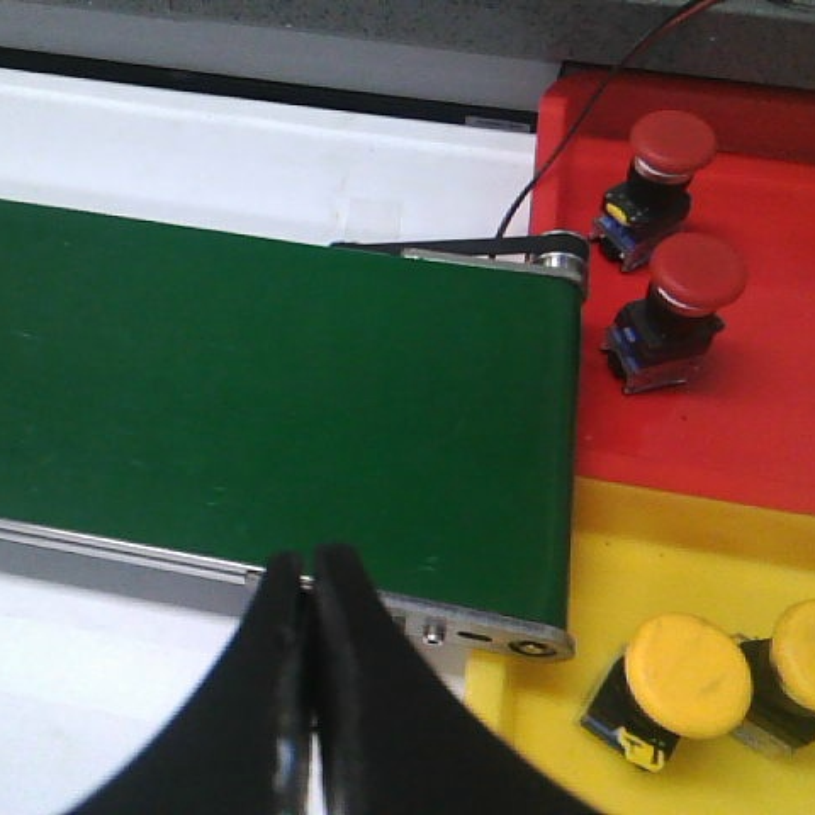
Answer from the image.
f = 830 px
<question>Where's the yellow tray at [654, 552] relative to the claw, left or right?</question>
<answer>right</answer>
<question>How far does the TCP still need to travel forward to reach the level of the yellow button at [688, 674] in centimetres? A rough figure will do. Just the number.</question>
<answer>12</answer>
<question>Current distance from fingertips to the red plastic tray at [756, 433] in centimetres? A rough figure will do. Just the number.</question>
<answer>34</answer>
<question>Where's the yellow button at [688, 674] relative to the claw, left or right?</question>
<answer>right</answer>
